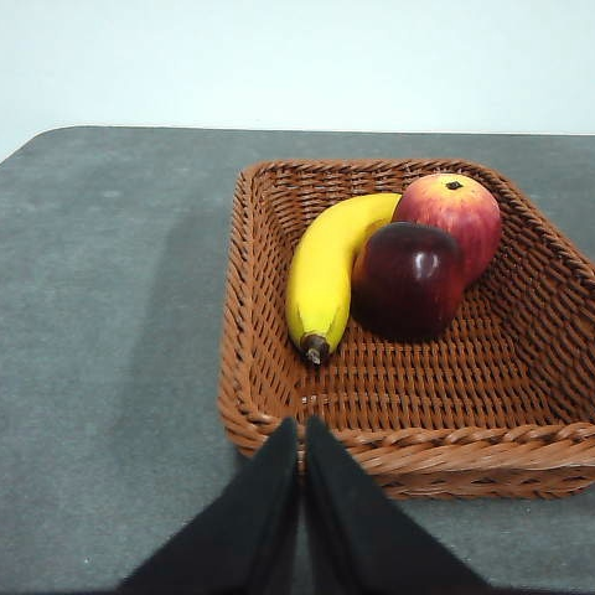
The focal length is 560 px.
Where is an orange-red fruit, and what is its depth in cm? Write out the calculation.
Position in the image: (454, 211)
Opposite edges: (415, 181), (494, 253)
Apparent size = sqrt((494 - 415)^2 + (253 - 181)^2) = 107 px
Real size: about 6.7 cm
Distance from the camera = focal length * real size / apparent size = 560 * 6.7 / 107 = 35.1 cm
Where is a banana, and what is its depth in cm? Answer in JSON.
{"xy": [324, 274], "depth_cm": 31.8}
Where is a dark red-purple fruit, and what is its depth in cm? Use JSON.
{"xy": [410, 280], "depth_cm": 30.1}
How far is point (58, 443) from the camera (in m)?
0.27
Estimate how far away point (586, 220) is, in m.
0.51
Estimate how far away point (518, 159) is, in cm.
64.9
